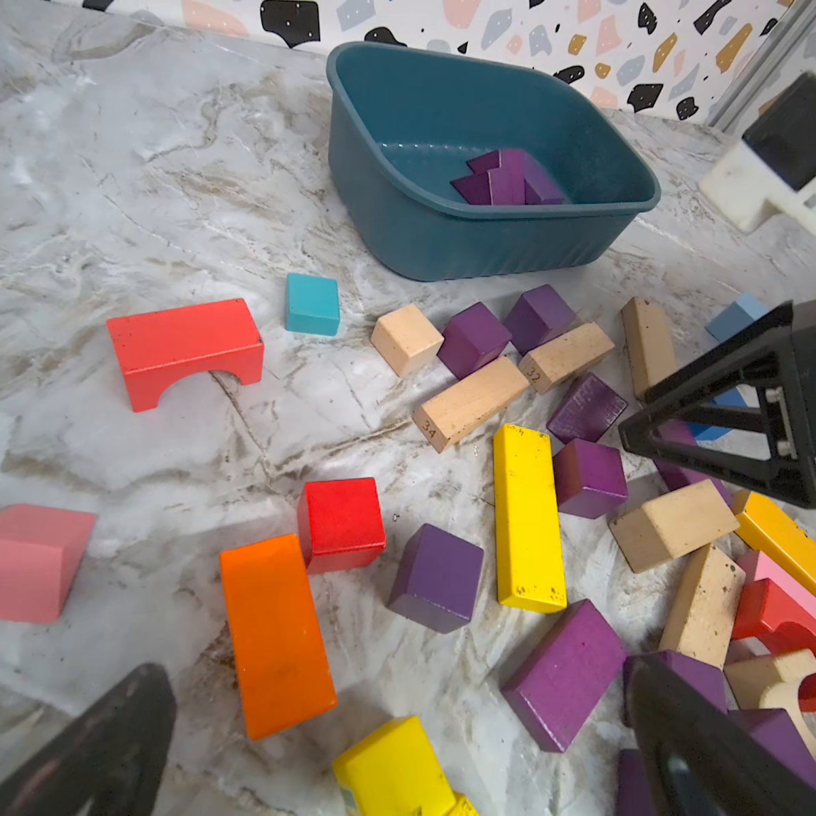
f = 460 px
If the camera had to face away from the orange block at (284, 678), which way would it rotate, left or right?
right
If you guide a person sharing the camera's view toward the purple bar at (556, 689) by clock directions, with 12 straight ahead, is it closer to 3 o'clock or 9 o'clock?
3 o'clock
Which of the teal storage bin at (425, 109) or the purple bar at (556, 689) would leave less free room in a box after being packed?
the teal storage bin
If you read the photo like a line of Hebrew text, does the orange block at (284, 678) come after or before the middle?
after
